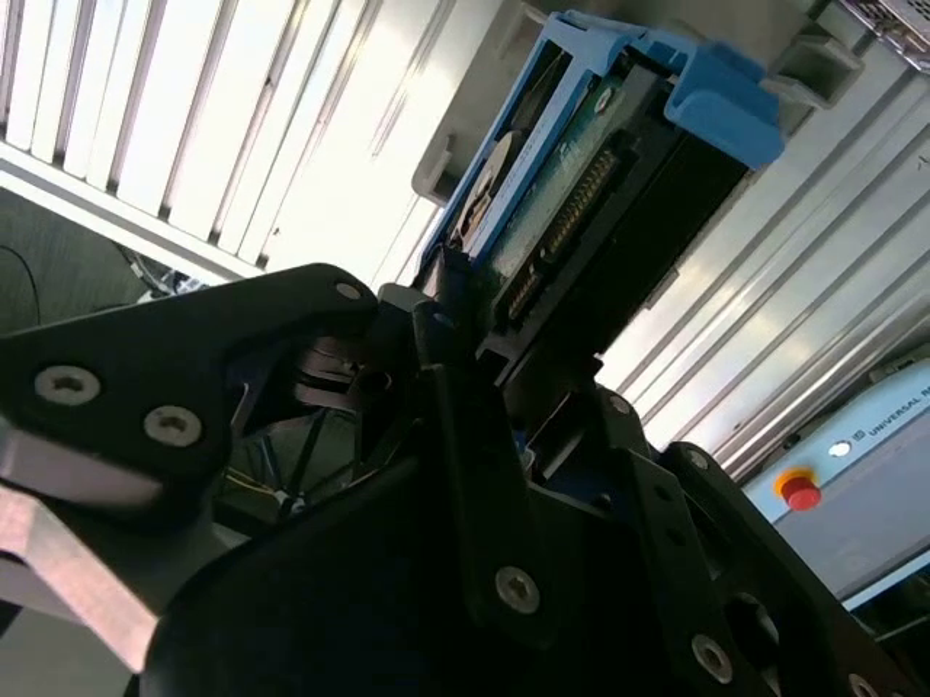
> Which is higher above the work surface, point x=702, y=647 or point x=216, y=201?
point x=702, y=647
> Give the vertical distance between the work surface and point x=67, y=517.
roughly 37.8cm
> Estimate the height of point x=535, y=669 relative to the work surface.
roughly 38.5cm
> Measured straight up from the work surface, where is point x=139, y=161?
roughly 0.0cm
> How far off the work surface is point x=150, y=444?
roughly 37.2cm
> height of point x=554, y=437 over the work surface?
roughly 32.2cm
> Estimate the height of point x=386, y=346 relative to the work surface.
roughly 32.3cm
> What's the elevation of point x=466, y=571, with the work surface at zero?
roughly 37.8cm
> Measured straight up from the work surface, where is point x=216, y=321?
roughly 34.5cm
